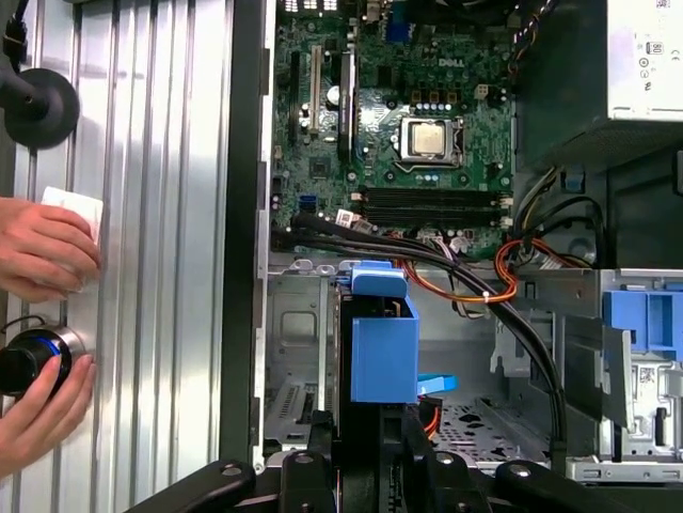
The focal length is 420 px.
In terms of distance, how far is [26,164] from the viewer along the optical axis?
437 millimetres

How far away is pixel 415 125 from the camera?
0.425 m

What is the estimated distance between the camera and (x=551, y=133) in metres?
0.370

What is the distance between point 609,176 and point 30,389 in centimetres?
59.8

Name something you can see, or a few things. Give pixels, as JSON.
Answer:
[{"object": "blue ring", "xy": [52, 345]}]

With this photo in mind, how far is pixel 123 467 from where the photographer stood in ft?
1.416

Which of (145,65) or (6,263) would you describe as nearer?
(6,263)

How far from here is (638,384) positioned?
0.280m

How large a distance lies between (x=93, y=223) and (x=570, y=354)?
45.8 centimetres

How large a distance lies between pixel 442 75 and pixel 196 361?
389 millimetres

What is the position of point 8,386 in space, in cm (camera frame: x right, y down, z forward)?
(-30.6, 11.4, 38.2)

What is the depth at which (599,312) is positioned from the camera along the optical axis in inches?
11.17

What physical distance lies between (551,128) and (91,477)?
1.841ft

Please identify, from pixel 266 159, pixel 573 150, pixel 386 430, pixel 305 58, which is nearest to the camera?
pixel 386 430

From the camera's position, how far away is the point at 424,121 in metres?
0.427

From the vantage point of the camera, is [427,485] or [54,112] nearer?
[427,485]

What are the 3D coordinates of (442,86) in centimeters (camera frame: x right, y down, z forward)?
(10.3, -18.0, 43.0)

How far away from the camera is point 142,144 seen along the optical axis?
1.447 feet
